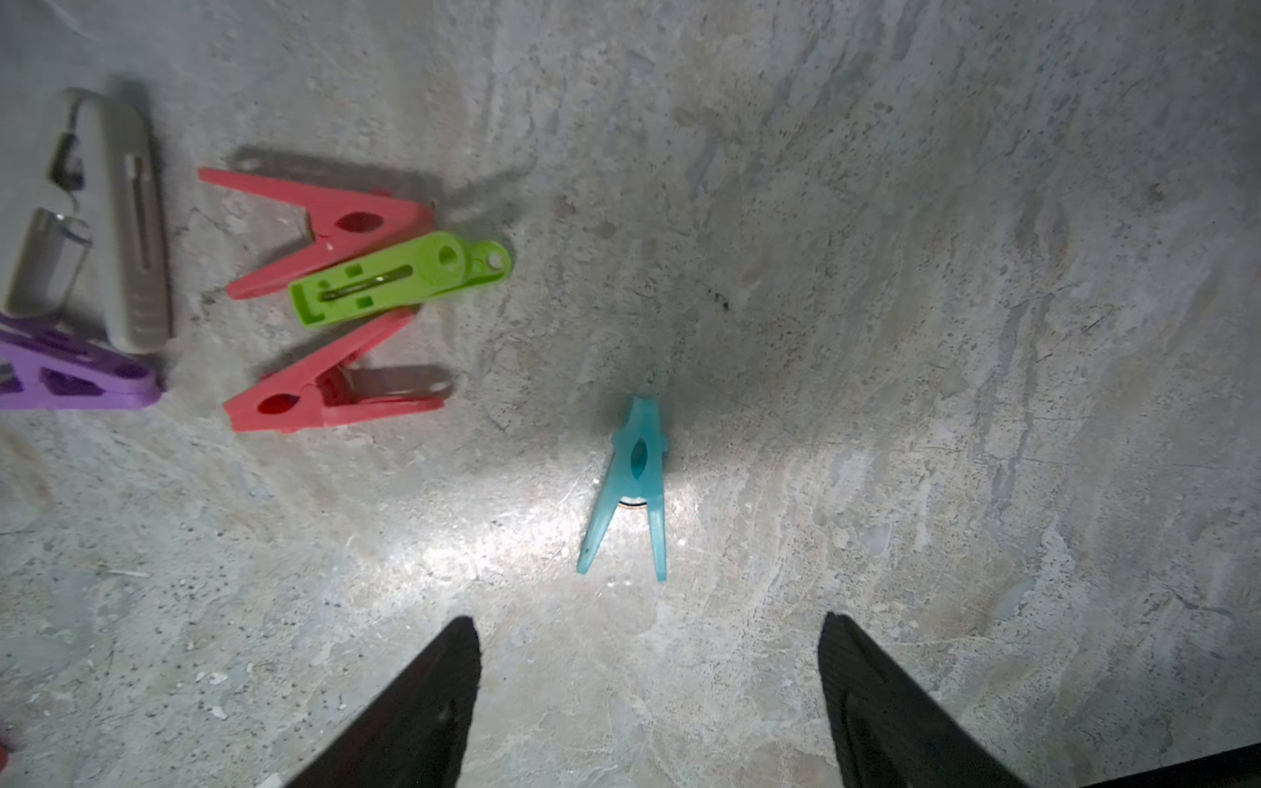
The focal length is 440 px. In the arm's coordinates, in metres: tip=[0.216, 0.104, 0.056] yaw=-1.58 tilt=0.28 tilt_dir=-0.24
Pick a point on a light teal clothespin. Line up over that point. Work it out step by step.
Light teal clothespin: at (634, 478)
Going straight down, the gripper lands at: (627, 517)
Error right in the image ≈ 0.001 m
Error up in the image ≈ 0.017 m
Image right, in the arm's axes = (cos(yaw), sin(yaw)) = (cos(-1.58), sin(-1.58)) = (-0.009, -1.000)
Image up, in the arm's axes = (-sin(yaw), cos(yaw)) = (1.000, -0.009)
Move = error right × image right + error up × image up = 0.001 × (-0.009, -1.000) + 0.017 × (1.000, -0.009) = (0.017, -0.001) m
Goal = tip + move = (0.216, 0.104) + (0.017, -0.001) = (0.233, 0.103) m
Length of the move = √(0.017² + (-0.001)²) = 0.017 m
Already lined up (within 0.02 m)? 0.017 < 0.02, so yes
